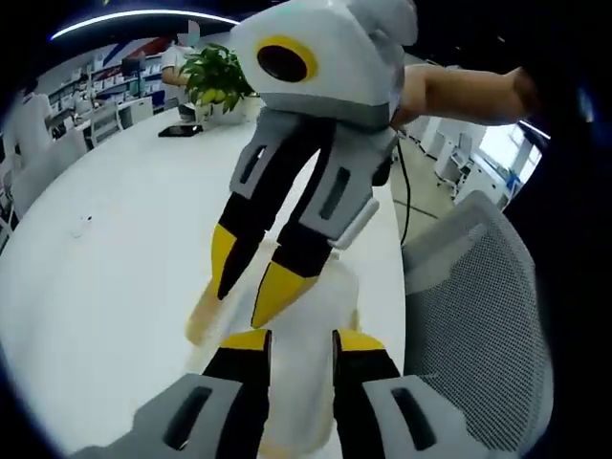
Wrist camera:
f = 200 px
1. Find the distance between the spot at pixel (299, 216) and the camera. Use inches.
3.9
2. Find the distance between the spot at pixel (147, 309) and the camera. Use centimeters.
17.5
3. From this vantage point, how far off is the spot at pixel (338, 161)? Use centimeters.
9.4
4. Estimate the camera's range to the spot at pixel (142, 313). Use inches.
6.6
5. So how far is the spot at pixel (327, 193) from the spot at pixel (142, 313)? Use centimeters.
24.1
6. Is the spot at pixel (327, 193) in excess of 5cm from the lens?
yes
